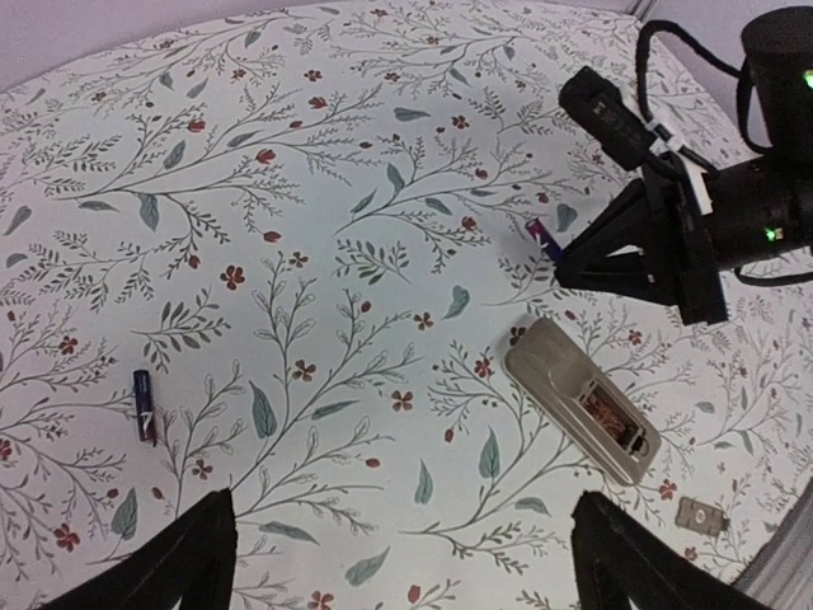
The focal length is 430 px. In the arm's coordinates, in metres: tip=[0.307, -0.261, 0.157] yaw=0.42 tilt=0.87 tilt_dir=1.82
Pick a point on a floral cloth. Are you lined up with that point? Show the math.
Floral cloth: at (267, 210)
Where the gripper would land if lowered straight down: (354, 494)
Error right in the picture ~ -0.069 m
Error up in the picture ~ 0.186 m
Picture right, in the arm's axes = (cos(yaw), sin(yaw)) = (cos(0.42), sin(0.42)) = (0.913, 0.408)
Picture up, in the arm's axes = (-sin(yaw), cos(yaw)) = (-0.408, 0.913)
Move = error right * picture right + error up * picture up = -0.069 * (0.913, 0.408) + 0.186 * (-0.408, 0.913) = (-0.139, 0.142) m
New position = tip + move = (0.307, -0.261) + (-0.139, 0.142) = (0.168, -0.119) m
Length of the move = sqrt((-0.139)**2 + 0.142**2) = 0.199 m
Lined up (within 0.02 m)? 0.199 >= 0.02, so no
